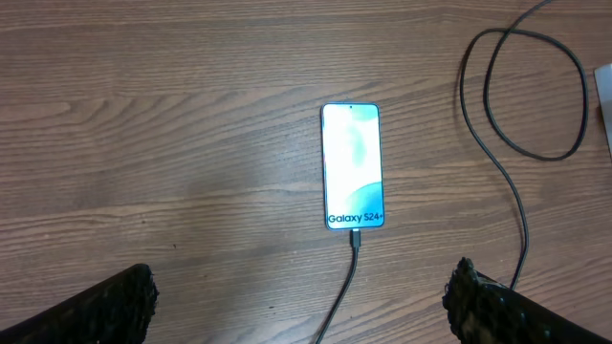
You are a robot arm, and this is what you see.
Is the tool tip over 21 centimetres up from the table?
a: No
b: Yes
b
